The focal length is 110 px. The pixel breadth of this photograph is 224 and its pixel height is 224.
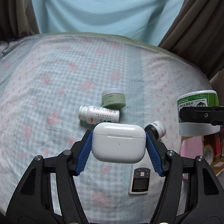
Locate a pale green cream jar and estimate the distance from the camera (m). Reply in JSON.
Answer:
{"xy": [114, 100], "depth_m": 0.273}

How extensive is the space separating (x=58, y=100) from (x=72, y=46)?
0.30m

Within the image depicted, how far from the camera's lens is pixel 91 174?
237 millimetres

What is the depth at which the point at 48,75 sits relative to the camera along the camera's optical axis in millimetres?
333

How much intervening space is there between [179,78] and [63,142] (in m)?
0.56

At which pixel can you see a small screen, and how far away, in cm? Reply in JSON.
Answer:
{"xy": [139, 180], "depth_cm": 23.3}

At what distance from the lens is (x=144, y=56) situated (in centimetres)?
45.6

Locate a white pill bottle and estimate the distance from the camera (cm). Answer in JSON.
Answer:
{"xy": [98, 115], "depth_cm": 26.6}

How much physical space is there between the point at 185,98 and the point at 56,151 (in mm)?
304

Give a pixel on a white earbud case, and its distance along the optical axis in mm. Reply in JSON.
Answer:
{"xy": [118, 142], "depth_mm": 101}

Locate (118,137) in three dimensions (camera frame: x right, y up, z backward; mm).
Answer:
(6, -25, -103)

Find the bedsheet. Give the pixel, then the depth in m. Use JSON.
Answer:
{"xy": [33, 103], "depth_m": 0.283}

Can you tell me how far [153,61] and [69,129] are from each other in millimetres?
475

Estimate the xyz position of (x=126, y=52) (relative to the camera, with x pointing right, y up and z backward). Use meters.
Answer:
(0.065, 0.283, -0.448)

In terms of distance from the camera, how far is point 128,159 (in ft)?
0.32

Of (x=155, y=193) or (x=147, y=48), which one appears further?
(x=147, y=48)

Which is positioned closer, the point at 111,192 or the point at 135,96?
the point at 111,192

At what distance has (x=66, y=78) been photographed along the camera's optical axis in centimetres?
34.0

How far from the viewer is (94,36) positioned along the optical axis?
451mm

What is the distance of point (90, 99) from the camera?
0.32 meters

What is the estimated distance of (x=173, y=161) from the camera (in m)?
0.06

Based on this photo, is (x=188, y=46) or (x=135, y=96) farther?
(x=188, y=46)

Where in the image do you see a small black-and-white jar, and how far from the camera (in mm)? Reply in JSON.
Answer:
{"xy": [156, 130], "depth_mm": 266}
